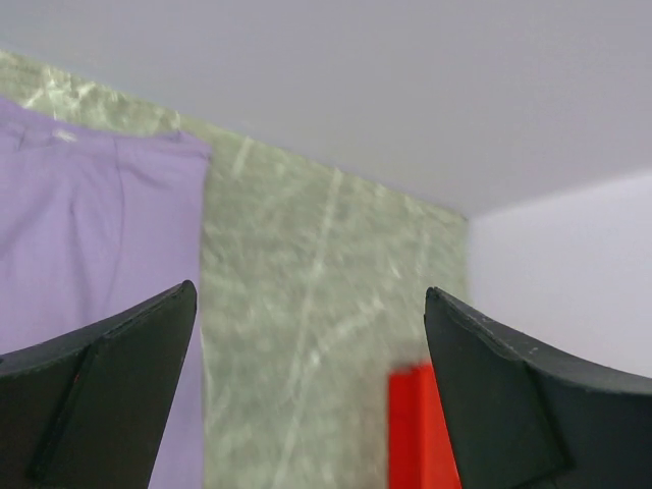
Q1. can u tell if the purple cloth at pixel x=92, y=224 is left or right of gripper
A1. left

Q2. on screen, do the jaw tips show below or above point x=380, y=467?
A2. above

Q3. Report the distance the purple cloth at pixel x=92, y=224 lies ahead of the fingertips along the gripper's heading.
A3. about 0.168 m

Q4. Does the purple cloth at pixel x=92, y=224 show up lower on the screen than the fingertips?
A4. no

